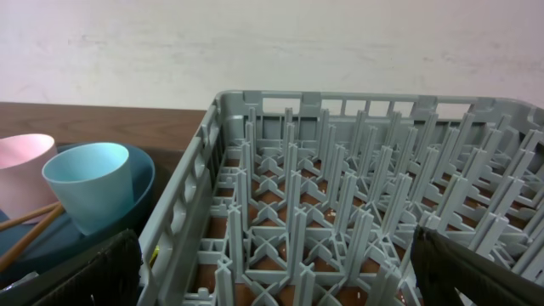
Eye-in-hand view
Question: If you swept your gaze across the photo from one side edge to the other, which edge, right or left, should you start from to reach the pink cup as late as possible?
Answer: right

Question: After mirroring the image left-to-right, is the pink cup on the left or right side?
Answer: right

